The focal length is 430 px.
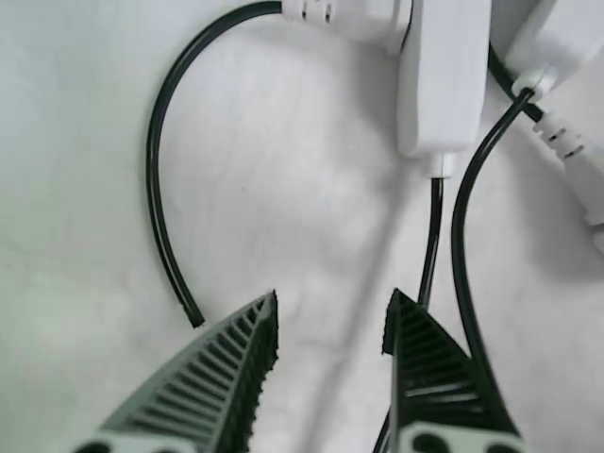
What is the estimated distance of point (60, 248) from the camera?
158 millimetres

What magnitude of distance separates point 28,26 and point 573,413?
237 millimetres

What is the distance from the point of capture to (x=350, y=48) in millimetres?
148

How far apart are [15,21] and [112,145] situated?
5.5 cm

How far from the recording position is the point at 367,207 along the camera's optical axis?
0.151 m

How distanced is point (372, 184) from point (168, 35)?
0.292ft

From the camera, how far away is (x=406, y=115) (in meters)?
0.132

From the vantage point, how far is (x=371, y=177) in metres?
0.151

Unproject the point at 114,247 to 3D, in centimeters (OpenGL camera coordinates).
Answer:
(-6.6, -0.9, -15.8)

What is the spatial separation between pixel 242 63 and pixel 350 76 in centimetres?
3.8

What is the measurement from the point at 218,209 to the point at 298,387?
0.233 feet

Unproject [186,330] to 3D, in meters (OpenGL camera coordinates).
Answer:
(-0.040, -0.040, -0.158)

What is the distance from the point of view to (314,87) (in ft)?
0.490

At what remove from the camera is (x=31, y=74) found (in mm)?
153

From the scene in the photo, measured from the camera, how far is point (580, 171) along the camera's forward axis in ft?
0.451

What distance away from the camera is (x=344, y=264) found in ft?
0.502

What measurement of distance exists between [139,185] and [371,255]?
0.088m

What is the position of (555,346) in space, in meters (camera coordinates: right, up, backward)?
(0.092, -0.044, -0.152)
